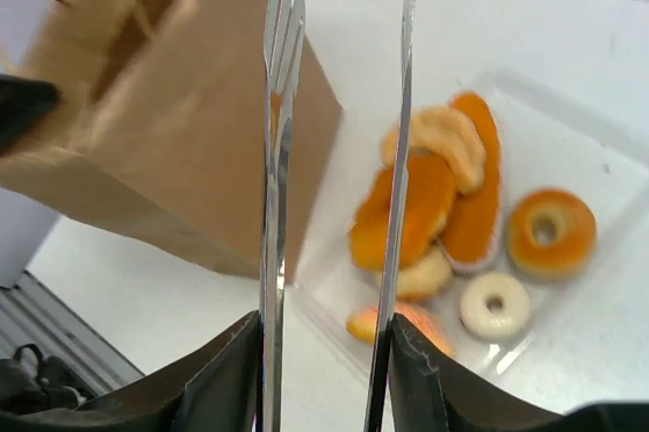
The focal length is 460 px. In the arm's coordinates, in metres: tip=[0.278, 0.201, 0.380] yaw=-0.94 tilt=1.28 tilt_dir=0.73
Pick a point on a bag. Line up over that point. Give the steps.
Bag: pixel (172, 139)
Spot straight below the gripper: (455, 410)
Offset right in the picture ~ -0.169 m
Offset up in the picture ~ 0.184 m
Picture right, in the arm's axes = (cos(yaw), sin(yaw)) = (cos(-0.94), sin(-0.94)) = (0.590, -0.808)
Picture up, in the arm's axes = (-sin(yaw), cos(yaw)) = (0.808, 0.590)
Move = offset right * picture right + offset up * picture up = -0.169 * (0.590, -0.808) + 0.184 * (0.808, 0.590) = (0.049, 0.245) m
New position = tip + move = (0.278, 0.201) + (0.049, 0.245) = (0.327, 0.446) m
Length of the move = sqrt(0.049**2 + 0.245**2) = 0.250 m
Lined up before moving (within 0.02 m)? 0.250 >= 0.02, so no
